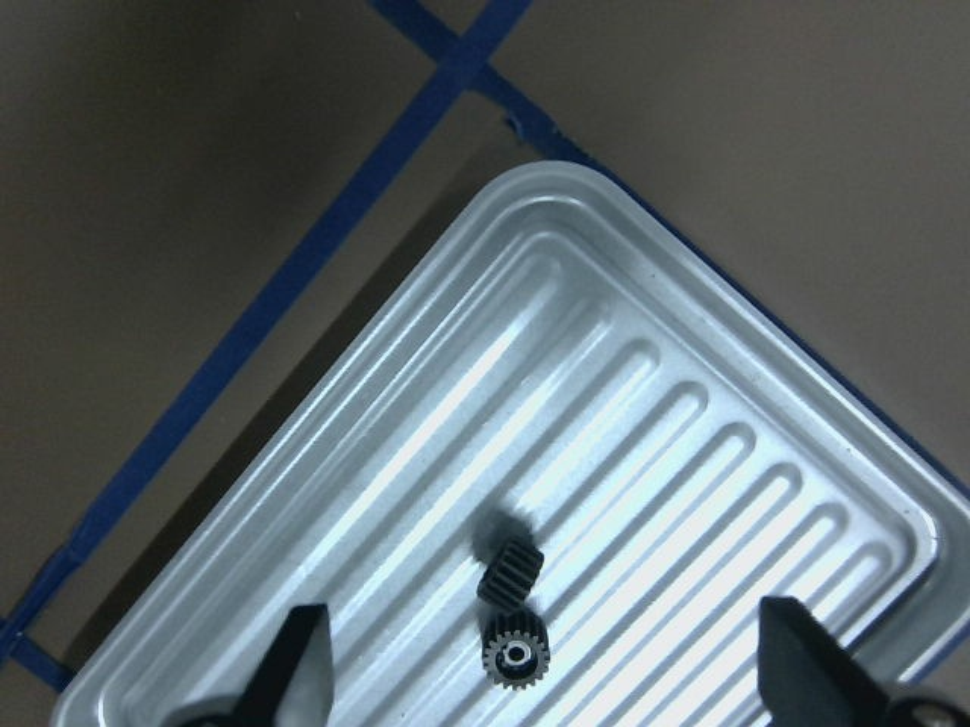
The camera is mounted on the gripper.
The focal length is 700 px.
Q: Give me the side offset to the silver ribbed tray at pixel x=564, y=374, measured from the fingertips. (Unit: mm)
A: right 11 mm
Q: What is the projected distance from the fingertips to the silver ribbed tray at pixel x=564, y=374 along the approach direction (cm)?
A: roughly 6.2 cm
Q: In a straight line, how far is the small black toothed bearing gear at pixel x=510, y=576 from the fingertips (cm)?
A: roughly 5.7 cm
